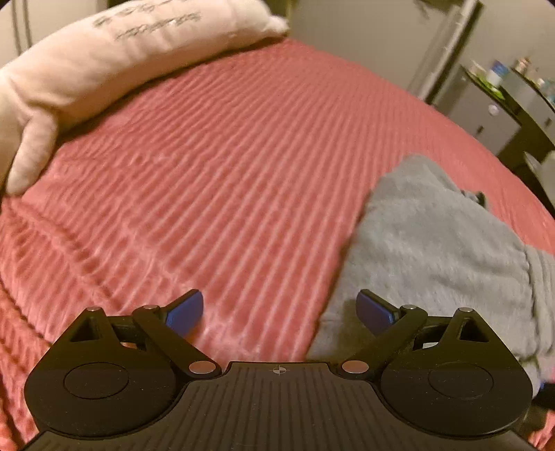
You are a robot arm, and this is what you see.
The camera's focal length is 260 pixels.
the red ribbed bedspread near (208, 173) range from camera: 23.4 cm
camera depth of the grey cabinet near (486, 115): 93.1 cm
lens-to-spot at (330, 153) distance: 28.5 cm
